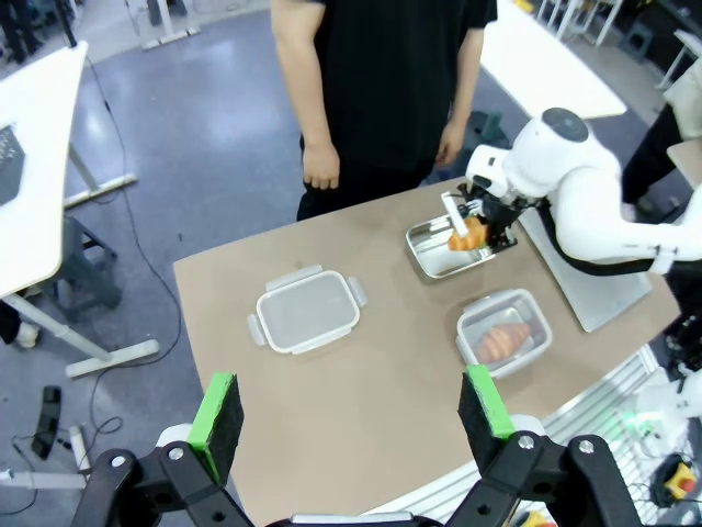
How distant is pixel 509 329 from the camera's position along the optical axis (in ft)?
2.489

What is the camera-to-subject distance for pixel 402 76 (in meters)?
0.704

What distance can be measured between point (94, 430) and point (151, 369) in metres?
0.408

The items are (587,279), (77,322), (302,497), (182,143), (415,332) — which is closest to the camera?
(302,497)

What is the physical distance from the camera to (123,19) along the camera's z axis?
113.09 inches

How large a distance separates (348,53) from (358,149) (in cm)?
23.4

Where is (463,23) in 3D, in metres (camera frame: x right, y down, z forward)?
(0.243, -0.530, 0.723)

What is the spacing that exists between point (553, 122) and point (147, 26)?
3.707 metres

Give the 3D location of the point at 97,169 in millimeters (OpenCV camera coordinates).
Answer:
(-1520, -597, 1998)

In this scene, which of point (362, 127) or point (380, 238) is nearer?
point (362, 127)

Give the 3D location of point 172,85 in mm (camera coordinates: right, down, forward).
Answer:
(-1231, -1273, 2361)

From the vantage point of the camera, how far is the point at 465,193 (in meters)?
0.622

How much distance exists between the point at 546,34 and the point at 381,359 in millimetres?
1680

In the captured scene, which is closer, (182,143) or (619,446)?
(619,446)

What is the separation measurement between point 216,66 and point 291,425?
2.634 meters

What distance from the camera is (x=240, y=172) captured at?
2039 mm

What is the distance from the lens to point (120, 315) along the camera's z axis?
1639mm

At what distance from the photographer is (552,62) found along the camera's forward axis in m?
1.335

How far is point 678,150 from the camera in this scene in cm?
141.5

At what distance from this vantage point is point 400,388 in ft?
2.380

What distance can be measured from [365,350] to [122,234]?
1650 mm

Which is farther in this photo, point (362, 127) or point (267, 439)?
point (362, 127)

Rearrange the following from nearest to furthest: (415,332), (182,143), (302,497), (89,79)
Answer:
(302,497) → (415,332) → (182,143) → (89,79)
